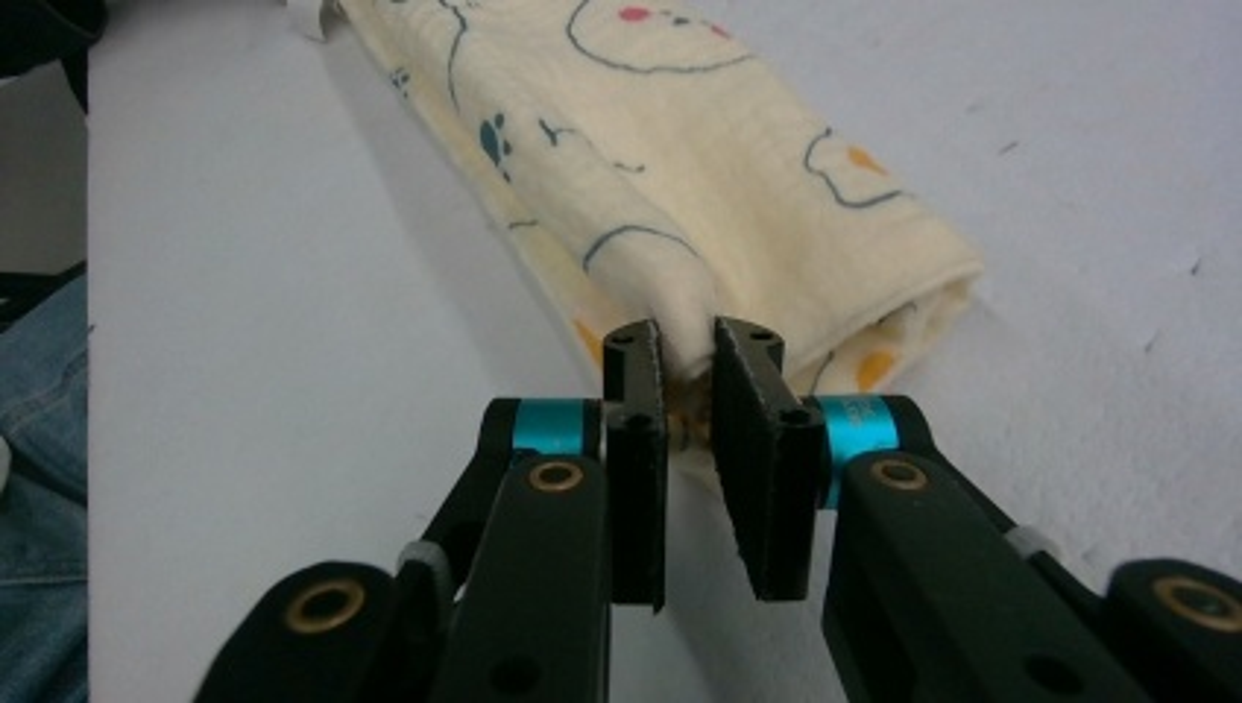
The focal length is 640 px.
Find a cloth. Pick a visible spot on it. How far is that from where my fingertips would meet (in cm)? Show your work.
Where the fingertips would meet: pixel (670, 388), depth ≈ 11.2 cm
Cloth: pixel (686, 206), depth ≈ 13.9 cm
Forward = object depth - fingertip depth = 13.9 - 11.2 = 2.7 cm
Right of the fingertips ≈ 0.6 cm
Down from the fingertips ≈ -3.8 cm
Straight-line distance = √(forward² + right² + down²) = √(2.7² + 0.6² + (-3.8)²) = 4.7 cm
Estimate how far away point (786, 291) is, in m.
0.111
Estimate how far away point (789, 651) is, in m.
0.098
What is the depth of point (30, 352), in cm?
33.4
